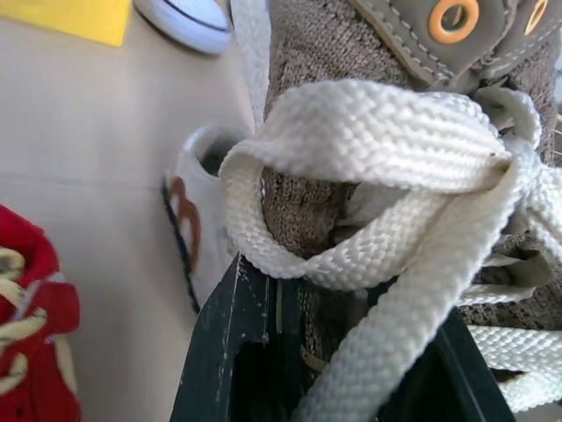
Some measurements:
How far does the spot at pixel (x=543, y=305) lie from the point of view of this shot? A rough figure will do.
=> 8 cm
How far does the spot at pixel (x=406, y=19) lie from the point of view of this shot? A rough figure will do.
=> 7 cm
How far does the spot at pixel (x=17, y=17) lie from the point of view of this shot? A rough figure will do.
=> 27 cm
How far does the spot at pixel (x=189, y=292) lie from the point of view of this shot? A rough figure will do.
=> 21 cm
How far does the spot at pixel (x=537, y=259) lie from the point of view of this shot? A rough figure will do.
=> 7 cm
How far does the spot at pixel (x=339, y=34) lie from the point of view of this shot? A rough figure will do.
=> 7 cm
